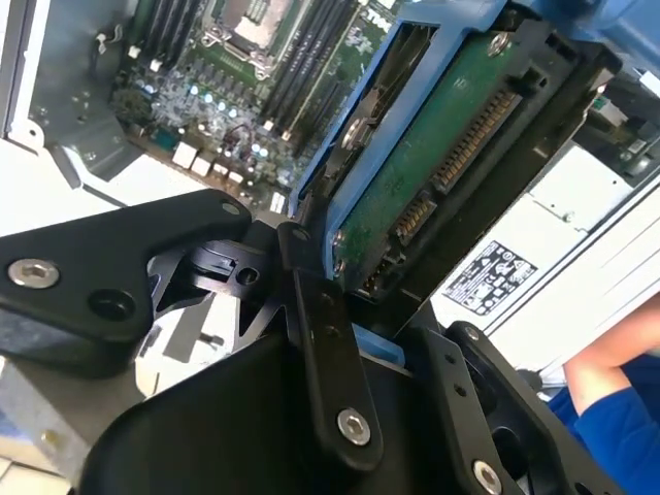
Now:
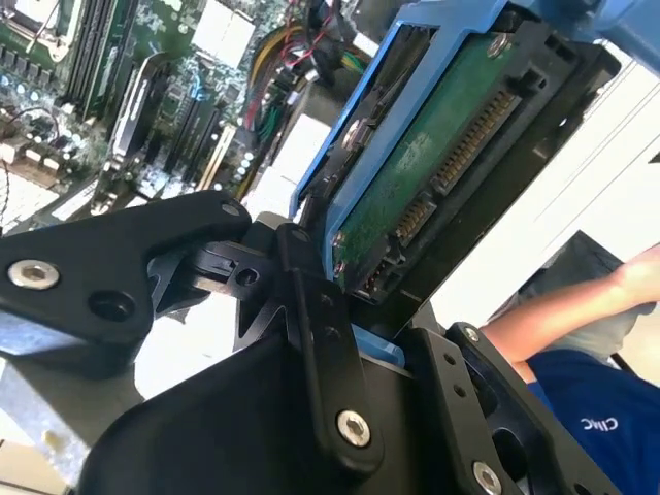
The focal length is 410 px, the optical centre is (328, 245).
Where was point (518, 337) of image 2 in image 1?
[619, 345]
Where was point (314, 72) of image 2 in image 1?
hidden
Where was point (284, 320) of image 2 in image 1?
on the gripper
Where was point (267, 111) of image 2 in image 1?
hidden
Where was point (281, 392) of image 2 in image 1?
on the gripper
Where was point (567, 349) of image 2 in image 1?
[649, 355]
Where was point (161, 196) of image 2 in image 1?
hidden
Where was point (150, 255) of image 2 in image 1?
on the gripper
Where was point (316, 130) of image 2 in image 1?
[584, 159]
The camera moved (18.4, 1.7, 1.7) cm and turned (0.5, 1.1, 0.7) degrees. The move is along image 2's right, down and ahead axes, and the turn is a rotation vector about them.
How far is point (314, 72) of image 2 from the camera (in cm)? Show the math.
Same point in image 1: hidden, so can't triangulate
Depth by eye ≈ 38.9 cm
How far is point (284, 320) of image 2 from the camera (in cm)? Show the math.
Same point in image 1: it moves with the camera, so can't triangulate
Depth by eye ≈ 9.3 cm
